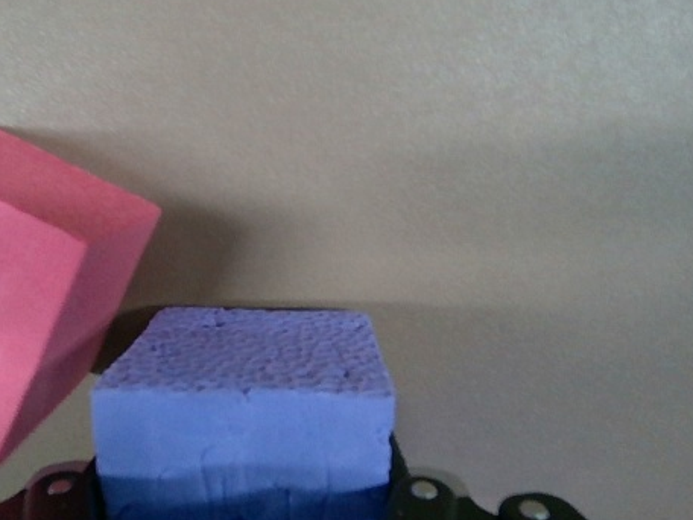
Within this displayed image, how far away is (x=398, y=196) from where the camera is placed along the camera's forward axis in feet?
0.583

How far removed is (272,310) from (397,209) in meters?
0.049

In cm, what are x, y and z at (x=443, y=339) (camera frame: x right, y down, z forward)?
(3.0, 2.4, 18.7)

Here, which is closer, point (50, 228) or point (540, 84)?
point (50, 228)

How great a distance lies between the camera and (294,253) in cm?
17.9

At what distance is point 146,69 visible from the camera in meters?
0.165

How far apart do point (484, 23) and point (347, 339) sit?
0.323 ft

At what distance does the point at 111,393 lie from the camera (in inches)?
4.26

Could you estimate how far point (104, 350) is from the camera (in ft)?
0.594

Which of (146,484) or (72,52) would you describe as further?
(72,52)

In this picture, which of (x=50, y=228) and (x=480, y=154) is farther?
(x=480, y=154)

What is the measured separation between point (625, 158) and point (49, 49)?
0.173 meters

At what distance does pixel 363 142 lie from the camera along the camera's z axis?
0.570 feet

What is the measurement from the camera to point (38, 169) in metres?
0.149

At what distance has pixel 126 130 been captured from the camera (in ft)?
0.553

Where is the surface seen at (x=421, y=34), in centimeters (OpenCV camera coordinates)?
(2.2, -6.5, 16.9)

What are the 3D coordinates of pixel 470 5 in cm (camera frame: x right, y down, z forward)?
(3.5, -7.3, 16.8)

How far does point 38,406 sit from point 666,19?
0.199 m

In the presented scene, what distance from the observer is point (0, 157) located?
0.142m

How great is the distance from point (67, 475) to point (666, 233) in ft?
0.573

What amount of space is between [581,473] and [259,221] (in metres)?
0.131
